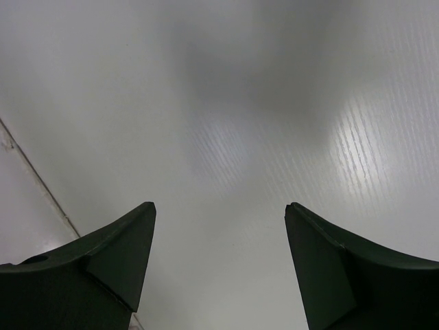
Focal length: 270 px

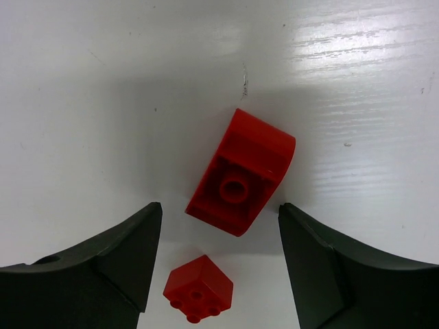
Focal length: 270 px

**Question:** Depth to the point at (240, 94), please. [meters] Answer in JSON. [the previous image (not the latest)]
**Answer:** {"answer_m": 0.213}

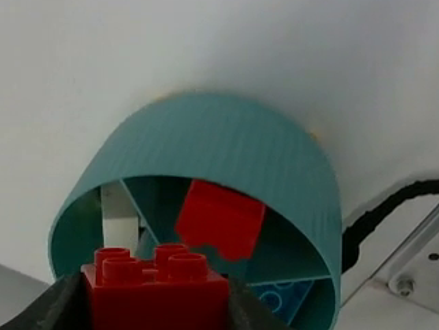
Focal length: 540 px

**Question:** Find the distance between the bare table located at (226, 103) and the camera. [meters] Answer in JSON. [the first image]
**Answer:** {"answer_m": 0.219}

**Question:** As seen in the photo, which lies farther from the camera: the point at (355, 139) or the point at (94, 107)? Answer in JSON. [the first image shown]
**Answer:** {"answer": "point at (94, 107)"}

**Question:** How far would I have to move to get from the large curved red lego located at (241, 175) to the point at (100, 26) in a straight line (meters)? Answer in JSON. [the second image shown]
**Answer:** {"answer_m": 0.093}

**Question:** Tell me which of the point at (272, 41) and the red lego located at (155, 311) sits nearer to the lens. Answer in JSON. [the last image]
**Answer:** {"answer": "red lego located at (155, 311)"}

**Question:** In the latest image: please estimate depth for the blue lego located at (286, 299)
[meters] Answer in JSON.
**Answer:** {"answer_m": 0.301}

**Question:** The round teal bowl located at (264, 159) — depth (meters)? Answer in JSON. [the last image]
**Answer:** {"answer_m": 0.243}

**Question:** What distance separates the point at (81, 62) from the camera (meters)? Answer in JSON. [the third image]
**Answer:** {"answer_m": 0.309}

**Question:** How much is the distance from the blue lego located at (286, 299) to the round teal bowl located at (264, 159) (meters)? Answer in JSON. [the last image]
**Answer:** {"answer_m": 0.099}

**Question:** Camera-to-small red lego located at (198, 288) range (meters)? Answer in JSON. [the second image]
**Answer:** {"answer_m": 0.160}

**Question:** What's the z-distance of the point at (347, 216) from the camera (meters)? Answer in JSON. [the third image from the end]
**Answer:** {"answer_m": 0.228}

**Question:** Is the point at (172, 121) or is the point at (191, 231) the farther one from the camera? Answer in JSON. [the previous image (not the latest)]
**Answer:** {"answer": "point at (191, 231)"}

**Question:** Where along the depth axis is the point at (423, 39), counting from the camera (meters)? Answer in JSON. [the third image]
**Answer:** {"answer_m": 0.266}

